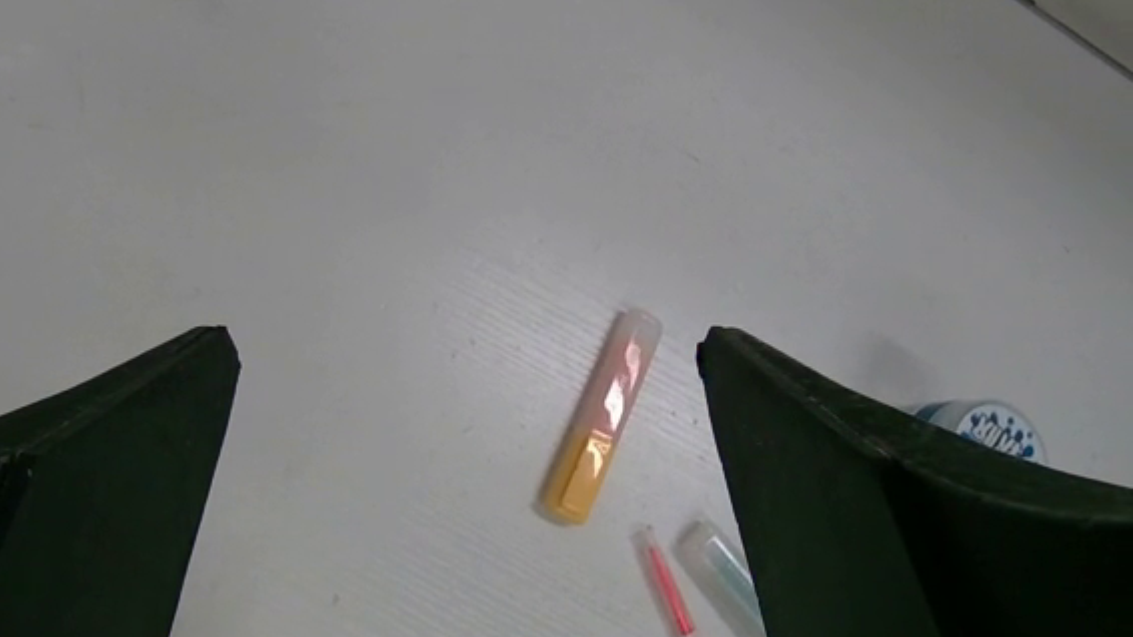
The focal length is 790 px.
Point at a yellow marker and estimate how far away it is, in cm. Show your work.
Location: (583, 461)
Edge pixels: (560, 517), (643, 313)
Size in the image = sqrt((643 - 560)**2 + (517 - 313)**2) = 220 px
True size ~ 11.5 cm
Distance from the camera = focal length * true size / size in the image = 790 * 11.5 / 220 = 41.3 cm
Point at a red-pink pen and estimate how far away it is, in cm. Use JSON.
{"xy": [677, 611], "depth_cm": 39.4}
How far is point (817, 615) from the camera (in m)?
0.10
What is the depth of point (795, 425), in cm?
10.7
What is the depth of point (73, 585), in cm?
9.3
